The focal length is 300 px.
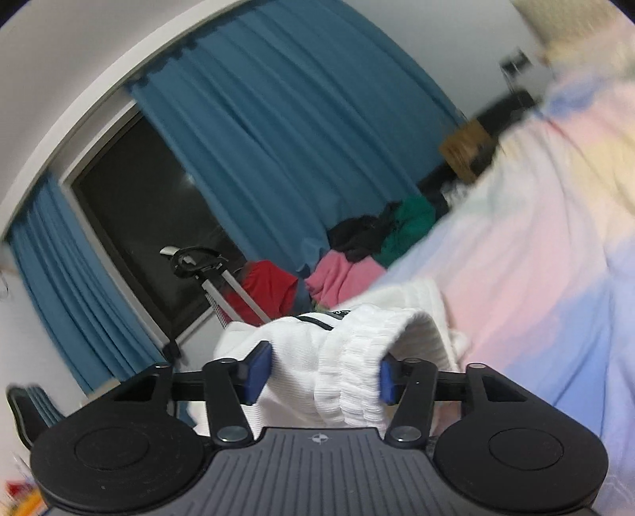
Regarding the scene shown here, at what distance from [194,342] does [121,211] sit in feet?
3.41

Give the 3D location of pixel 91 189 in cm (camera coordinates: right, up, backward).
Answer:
(-168.5, 64.2, -163.1)

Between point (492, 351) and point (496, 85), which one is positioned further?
point (496, 85)

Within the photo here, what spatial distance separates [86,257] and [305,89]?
1.75 m

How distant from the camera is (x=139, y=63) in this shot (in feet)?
4.37

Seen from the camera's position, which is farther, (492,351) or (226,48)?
(226,48)

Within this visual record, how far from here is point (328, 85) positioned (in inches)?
57.77

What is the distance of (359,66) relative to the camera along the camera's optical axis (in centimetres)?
147.5

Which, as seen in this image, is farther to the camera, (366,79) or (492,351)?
(366,79)

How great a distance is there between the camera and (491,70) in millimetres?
1087

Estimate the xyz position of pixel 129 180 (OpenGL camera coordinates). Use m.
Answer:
(-1.303, 0.656, -1.645)

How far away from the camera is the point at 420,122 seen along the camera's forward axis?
153.7 centimetres

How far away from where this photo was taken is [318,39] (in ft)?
4.72

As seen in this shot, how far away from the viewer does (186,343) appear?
168.8 centimetres

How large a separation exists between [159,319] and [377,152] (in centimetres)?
170.7

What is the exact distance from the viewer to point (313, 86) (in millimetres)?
1484

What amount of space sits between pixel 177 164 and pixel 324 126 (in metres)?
0.96

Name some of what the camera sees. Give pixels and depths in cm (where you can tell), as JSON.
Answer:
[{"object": "pastel bedspread", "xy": [556, 278], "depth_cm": 19.2}, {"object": "white garment", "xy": [349, 349]}]
